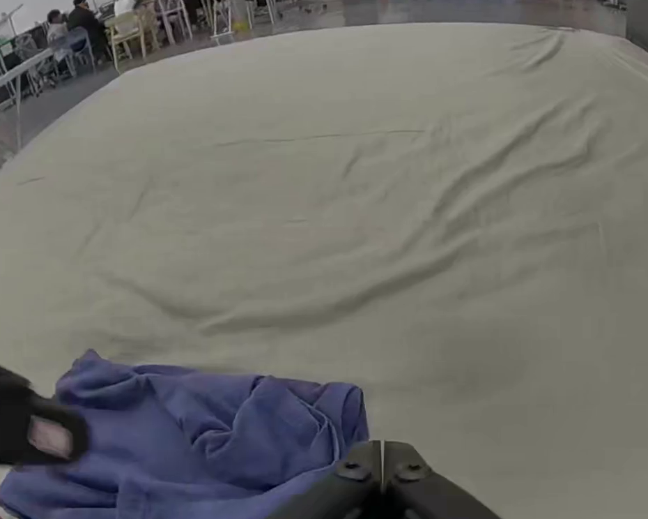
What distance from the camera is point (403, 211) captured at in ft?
1.415

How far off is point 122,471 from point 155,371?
135 mm

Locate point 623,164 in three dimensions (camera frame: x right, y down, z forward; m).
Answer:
(0.406, -0.137, 0.429)

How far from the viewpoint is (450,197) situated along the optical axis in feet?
1.421

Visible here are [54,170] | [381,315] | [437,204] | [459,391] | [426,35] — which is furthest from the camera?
[426,35]

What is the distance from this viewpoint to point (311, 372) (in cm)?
30.7

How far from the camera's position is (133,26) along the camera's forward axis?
4.309 metres

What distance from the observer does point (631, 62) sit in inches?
28.98

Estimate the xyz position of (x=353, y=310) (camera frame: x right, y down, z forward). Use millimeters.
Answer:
(26, 45, 344)

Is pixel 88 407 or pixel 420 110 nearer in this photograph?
pixel 88 407

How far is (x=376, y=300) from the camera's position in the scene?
1.137 ft

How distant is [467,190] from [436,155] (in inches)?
3.63

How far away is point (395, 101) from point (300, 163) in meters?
0.243

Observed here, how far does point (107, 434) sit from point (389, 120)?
0.567 meters

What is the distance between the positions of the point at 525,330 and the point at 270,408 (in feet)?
0.700

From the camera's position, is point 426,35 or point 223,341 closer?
point 223,341

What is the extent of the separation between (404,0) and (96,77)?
4448mm

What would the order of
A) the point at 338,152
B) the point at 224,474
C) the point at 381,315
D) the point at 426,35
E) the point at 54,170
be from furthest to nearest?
the point at 426,35, the point at 54,170, the point at 338,152, the point at 381,315, the point at 224,474

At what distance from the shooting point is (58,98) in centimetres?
454.9

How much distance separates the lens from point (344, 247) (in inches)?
15.96

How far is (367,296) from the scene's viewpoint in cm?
35.1

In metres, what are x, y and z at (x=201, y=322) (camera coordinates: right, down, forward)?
(-0.119, 0.059, 0.368)
